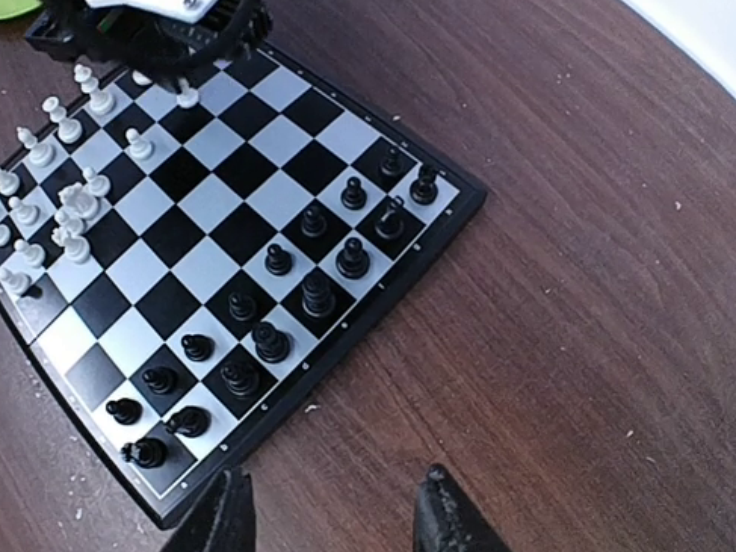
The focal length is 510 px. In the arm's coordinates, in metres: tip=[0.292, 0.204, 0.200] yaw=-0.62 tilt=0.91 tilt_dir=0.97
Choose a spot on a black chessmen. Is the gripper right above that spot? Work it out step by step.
Black chessmen: pixel (351, 259)
Spot straight below the gripper: (339, 477)
Error right in the picture ~ 0.009 m
Error up in the picture ~ 0.115 m
Picture right, in the arm's axes = (cos(yaw), sin(yaw)) = (cos(-0.62), sin(-0.62)) = (0.814, -0.581)
Picture up, in the arm's axes = (-sin(yaw), cos(yaw)) = (0.581, 0.814)
Move = error right * picture right + error up * picture up = 0.009 * (0.814, -0.581) + 0.115 * (0.581, 0.814) = (0.074, 0.088) m
Target = tip + move = (0.292, 0.204) + (0.074, 0.088) = (0.366, 0.292) m
Distance to move = sqrt(0.074**2 + 0.088**2) = 0.115 m
Lined up (within 0.02 m)? 0.115 >= 0.02, so no
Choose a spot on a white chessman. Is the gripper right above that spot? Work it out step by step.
White chessman: pixel (38, 150)
Spot straight below the gripper: (339, 477)
Error right in the picture ~ -0.216 m
Error up in the picture ~ 0.208 m
Picture right, in the arm's axes = (cos(yaw), sin(yaw)) = (cos(-0.62), sin(-0.62)) = (0.814, -0.581)
Picture up, in the arm's axes = (-sin(yaw), cos(yaw)) = (0.581, 0.814)
Move = error right * picture right + error up * picture up = -0.216 * (0.814, -0.581) + 0.208 * (0.581, 0.814) = (-0.055, 0.295) m
Target = tip + move = (0.292, 0.204) + (-0.055, 0.295) = (0.237, 0.499) m
Distance to move = sqrt((-0.055)**2 + 0.295**2) = 0.300 m
Lined up (within 0.02 m)? 0.300 >= 0.02, so no
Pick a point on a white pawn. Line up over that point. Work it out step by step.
White pawn: pixel (139, 148)
Spot straight below the gripper: (339, 477)
Error right in the picture ~ -0.133 m
Error up in the picture ~ 0.207 m
Picture right, in the arm's axes = (cos(yaw), sin(yaw)) = (cos(-0.62), sin(-0.62)) = (0.814, -0.581)
Picture up, in the arm's axes = (-sin(yaw), cos(yaw)) = (0.581, 0.814)
Move = error right * picture right + error up * picture up = -0.133 * (0.814, -0.581) + 0.207 * (0.581, 0.814) = (0.012, 0.246) m
Target = tip + move = (0.292, 0.204) + (0.012, 0.246) = (0.304, 0.450) m
Distance to move = sqrt(0.012**2 + 0.246**2) = 0.246 m
Lined up before moving (within 0.02 m)? 0.246 >= 0.02, so no
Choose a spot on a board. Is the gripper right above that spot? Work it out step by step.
Board: pixel (274, 141)
Spot straight below the gripper: (339, 477)
Error right in the picture ~ -0.038 m
Error up in the picture ~ 0.209 m
Picture right, in the arm's axes = (cos(yaw), sin(yaw)) = (cos(-0.62), sin(-0.62)) = (0.814, -0.581)
Picture up, in the arm's axes = (-sin(yaw), cos(yaw)) = (0.581, 0.814)
Move = error right * picture right + error up * picture up = -0.038 * (0.814, -0.581) + 0.209 * (0.581, 0.814) = (0.090, 0.192) m
Target = tip + move = (0.292, 0.204) + (0.090, 0.192) = (0.382, 0.396) m
Distance to move = sqrt(0.090**2 + 0.192**2) = 0.212 m
Lined up (within 0.02 m)? 0.212 >= 0.02, so no
